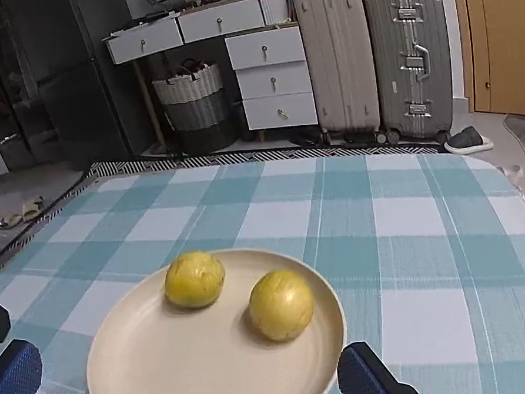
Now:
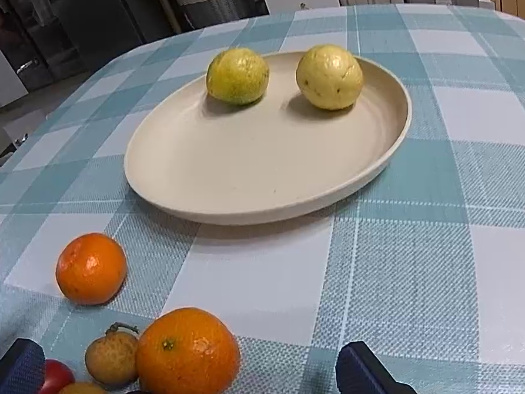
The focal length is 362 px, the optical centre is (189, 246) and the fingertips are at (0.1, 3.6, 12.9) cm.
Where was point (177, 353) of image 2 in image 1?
out of view
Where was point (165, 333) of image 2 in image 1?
out of view
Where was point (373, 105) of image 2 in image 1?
[316, 324]
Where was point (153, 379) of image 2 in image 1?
out of view
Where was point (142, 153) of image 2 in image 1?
[102, 356]
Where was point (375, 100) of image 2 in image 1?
[319, 318]
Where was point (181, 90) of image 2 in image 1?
[141, 284]
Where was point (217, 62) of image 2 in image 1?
[175, 269]
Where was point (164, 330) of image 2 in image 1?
out of view
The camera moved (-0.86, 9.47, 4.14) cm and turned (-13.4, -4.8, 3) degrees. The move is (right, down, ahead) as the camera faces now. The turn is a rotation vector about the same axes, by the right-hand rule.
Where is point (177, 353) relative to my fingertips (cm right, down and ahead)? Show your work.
Same point in image 1: out of view, so can't triangulate
Depth: about 13.2 cm
Right of the camera = (x - centre x) * depth / focal length = (177 - 189) * 13.2 / 362 = -0.4 cm
Down from the camera = (y - centre y) * depth / focal length = (353 - 246) * 13.2 / 362 = 3.9 cm
Offset = (right, down, depth) - fingertips = (-0.4, 3.9, 13.2) - (0.1, 3.6, 12.9) = (-0.5, 0.3, 0.3) cm
Between the fingers? yes
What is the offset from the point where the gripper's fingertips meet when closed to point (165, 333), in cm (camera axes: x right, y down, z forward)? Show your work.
Same point in image 1: out of view, so can't triangulate
Depth: about 13.8 cm
Right of the camera = (x - centre x) * depth / focal length = (165 - 189) * 13.8 / 362 = -0.9 cm
Down from the camera = (y - centre y) * depth / focal length = (333 - 246) * 13.8 / 362 = 3.3 cm
Offset = (right, down, depth) - fingertips = (-0.9, 3.3, 13.8) - (0.1, 3.6, 12.9) = (-1.0, -0.3, 0.9) cm
Between the fingers? maybe
